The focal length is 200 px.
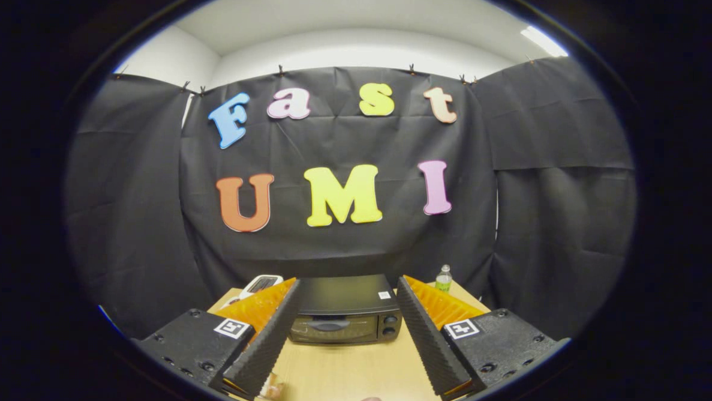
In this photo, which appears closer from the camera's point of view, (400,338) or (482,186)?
(400,338)

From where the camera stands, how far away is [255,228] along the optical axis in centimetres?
79.5

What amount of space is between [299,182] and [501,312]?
2.870ft

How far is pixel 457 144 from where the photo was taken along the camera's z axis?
937mm

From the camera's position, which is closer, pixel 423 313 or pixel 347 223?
pixel 423 313

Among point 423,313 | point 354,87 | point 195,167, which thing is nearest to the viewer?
point 423,313

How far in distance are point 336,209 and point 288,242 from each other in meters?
0.27

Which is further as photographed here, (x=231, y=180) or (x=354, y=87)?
(x=354, y=87)

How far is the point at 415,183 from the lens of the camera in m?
0.91

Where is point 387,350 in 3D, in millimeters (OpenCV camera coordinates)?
(91, 478, 389)

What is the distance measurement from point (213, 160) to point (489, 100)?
1.66m

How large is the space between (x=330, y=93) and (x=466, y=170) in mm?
876

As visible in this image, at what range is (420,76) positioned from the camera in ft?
3.33

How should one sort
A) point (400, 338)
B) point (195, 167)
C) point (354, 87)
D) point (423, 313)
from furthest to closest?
point (354, 87) → point (195, 167) → point (400, 338) → point (423, 313)

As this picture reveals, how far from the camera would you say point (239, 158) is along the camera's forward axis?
0.83 meters

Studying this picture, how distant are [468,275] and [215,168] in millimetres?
1505

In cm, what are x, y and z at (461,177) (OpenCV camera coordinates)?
(56.6, -14.4, 94.4)

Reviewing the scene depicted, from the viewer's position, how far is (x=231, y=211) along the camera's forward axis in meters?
0.79

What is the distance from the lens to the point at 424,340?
70mm

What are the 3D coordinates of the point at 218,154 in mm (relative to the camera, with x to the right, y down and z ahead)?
(-707, -283, 812)

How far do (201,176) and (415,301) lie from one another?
110.1 cm

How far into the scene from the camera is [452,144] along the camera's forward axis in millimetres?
939

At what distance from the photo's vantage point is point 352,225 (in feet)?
2.81
